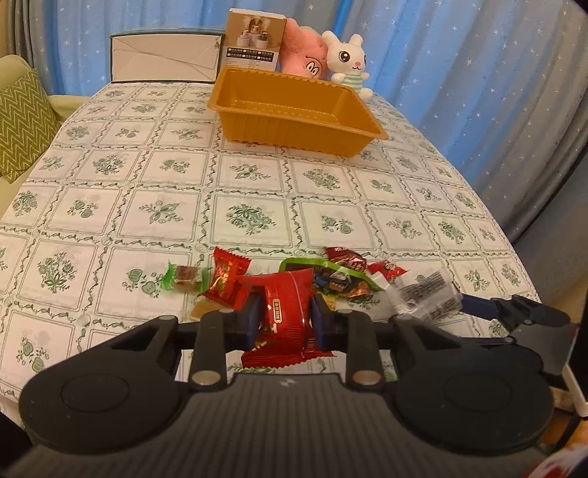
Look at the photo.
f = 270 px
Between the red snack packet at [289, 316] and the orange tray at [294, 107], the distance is 49 cm.
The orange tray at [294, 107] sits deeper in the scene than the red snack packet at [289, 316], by 39 cm.
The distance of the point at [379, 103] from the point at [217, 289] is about 73 cm.
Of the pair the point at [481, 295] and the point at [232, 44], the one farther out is the point at [232, 44].
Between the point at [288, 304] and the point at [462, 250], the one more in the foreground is the point at [288, 304].
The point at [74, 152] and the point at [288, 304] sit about 40 cm from each other.
